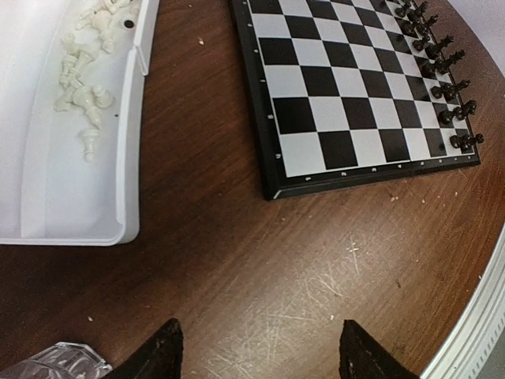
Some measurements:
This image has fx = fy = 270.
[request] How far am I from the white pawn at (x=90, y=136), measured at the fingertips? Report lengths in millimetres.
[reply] 184mm.
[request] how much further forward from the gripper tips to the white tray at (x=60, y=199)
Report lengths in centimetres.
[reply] 8.6cm.
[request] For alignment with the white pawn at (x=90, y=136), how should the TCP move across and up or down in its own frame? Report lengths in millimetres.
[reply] Left by 133mm / up by 58mm.
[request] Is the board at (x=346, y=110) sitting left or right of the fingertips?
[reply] Right.
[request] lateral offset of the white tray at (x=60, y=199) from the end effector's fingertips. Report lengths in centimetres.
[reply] Left by 15.5cm.
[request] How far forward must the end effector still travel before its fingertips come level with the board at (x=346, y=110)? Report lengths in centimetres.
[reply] 16.3cm.
